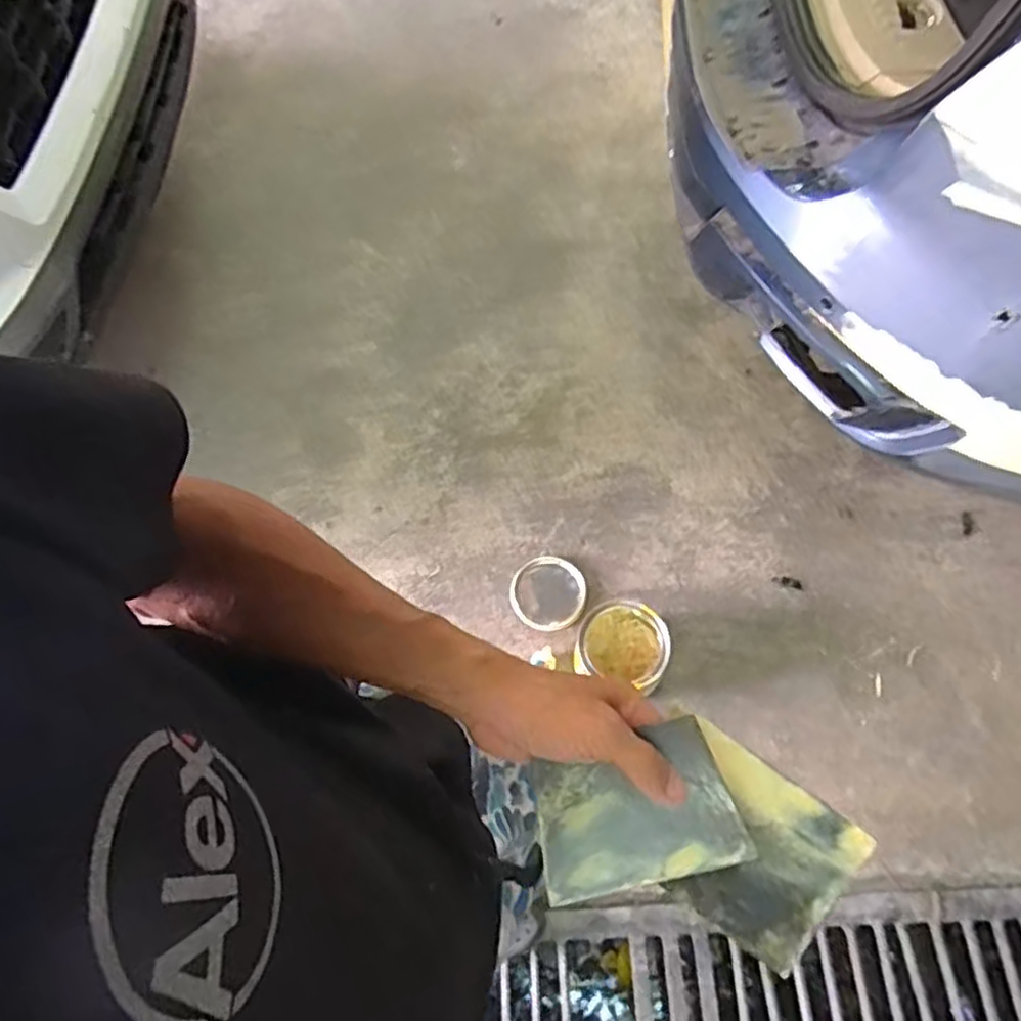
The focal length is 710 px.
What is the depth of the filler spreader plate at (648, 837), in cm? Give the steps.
Edges: (545, 892), (753, 841)
Real size ≈ 12.7 cm
Apparent size = √((753 − 545)² + (892 − 841)²) = 214 px
Distance from the camera = focal length × real size ÷ apparent size = 710 × 12.7 ÷ 214 = 42.1 cm
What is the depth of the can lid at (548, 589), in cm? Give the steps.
Edges: (508, 594), (587, 594)
Real size ≈ 16.0 cm
Apparent size = 587 − 508 = 79 px
Distance from the camera = focal length × real size ÷ apparent size = 710 × 16.0 ÷ 79 = 143.8 cm
